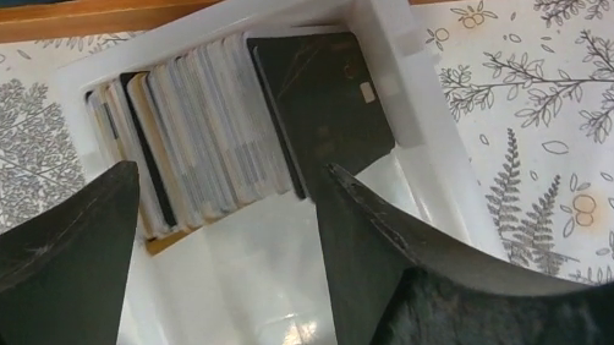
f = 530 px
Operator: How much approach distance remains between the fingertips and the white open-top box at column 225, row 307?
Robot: 0.008 m
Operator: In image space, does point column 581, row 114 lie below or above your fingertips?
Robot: above
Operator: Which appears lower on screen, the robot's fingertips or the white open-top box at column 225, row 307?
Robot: the white open-top box at column 225, row 307
